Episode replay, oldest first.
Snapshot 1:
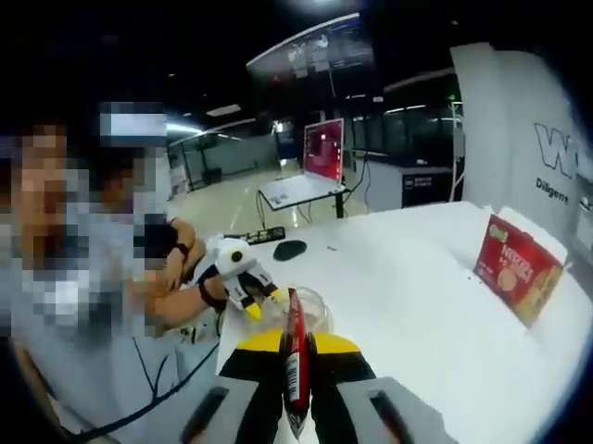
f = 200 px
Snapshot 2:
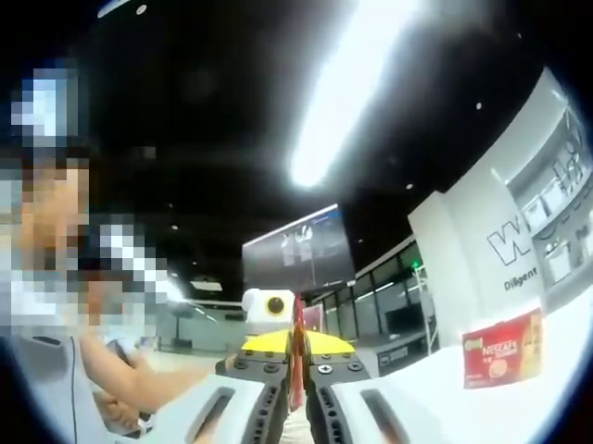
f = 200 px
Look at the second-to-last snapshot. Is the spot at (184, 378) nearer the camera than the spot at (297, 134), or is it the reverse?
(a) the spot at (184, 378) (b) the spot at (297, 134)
(a) the spot at (184, 378)
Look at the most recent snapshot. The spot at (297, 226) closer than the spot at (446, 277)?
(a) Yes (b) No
(a) Yes
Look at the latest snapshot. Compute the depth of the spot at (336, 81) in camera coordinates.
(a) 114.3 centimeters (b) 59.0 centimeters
(a) 114.3 centimeters
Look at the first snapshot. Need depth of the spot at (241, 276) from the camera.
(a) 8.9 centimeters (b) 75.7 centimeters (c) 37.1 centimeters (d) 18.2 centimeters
(c) 37.1 centimeters
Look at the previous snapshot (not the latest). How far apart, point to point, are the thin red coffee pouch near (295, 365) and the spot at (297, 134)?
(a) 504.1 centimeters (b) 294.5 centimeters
(a) 504.1 centimeters
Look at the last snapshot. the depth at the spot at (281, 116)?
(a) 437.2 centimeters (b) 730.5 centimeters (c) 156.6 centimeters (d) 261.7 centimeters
(c) 156.6 centimeters
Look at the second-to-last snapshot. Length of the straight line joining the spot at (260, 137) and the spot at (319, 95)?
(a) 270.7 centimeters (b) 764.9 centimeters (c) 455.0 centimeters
(c) 455.0 centimeters
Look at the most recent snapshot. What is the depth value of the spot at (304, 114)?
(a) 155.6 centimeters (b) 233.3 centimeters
(a) 155.6 centimeters
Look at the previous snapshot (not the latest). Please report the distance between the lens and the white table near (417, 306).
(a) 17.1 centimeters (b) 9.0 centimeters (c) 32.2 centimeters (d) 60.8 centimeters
(c) 32.2 centimeters
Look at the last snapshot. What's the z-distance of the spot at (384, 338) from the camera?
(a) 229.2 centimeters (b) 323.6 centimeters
(a) 229.2 centimeters
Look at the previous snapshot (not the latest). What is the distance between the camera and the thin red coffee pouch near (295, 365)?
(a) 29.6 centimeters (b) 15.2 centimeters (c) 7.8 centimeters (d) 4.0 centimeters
(c) 7.8 centimeters
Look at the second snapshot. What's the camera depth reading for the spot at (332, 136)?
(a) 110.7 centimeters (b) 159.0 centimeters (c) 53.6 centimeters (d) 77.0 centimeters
(b) 159.0 centimeters
